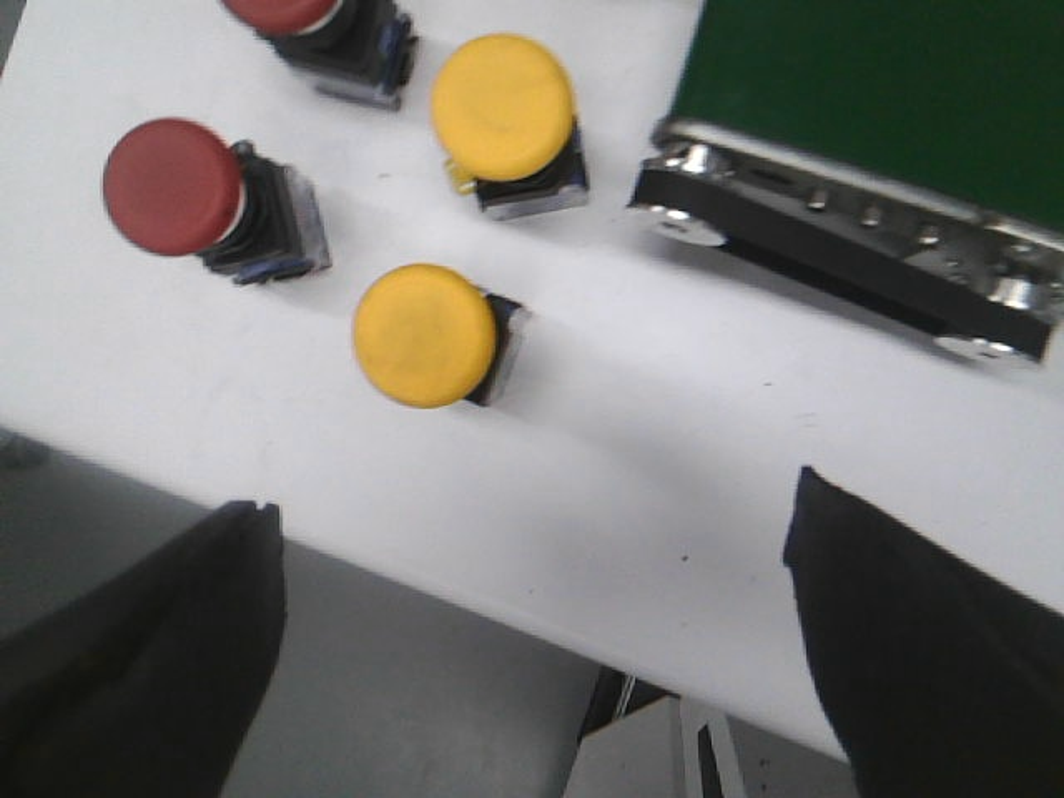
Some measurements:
Tell me if the red button at (172, 175) is wider than 90 mm. Return a boolean.
Answer:
False
Could you estimate how far the red button at (172, 175) is from the camera?
Answer:
222 mm
